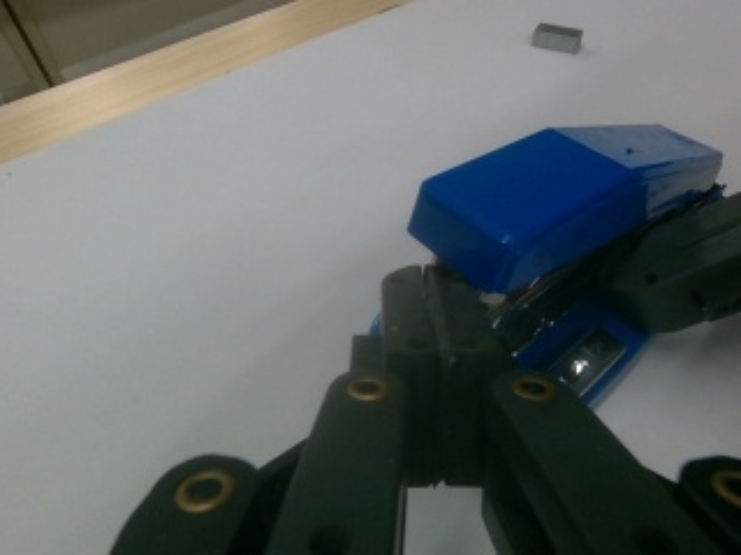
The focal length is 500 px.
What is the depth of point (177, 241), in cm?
17.9
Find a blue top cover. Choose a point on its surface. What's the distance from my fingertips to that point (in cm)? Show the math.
Where the fingertips would meet: at (416, 311), depth ≈ 11.4 cm
Blue top cover: at (517, 213), depth ≈ 8.8 cm
Ahead = object depth − fingertip depth = 8.8 − 11.4 = -2.6 cm
Right of the fingertips ≈ 1.6 cm
Down from the fingertips ≈ -1.9 cm
Total distance = √(ahead² + right² + down²) = √((-2.6)² + 1.6² + (-1.9)²) = 3.6 cm
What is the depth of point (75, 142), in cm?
22.0
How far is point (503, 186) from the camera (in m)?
0.09
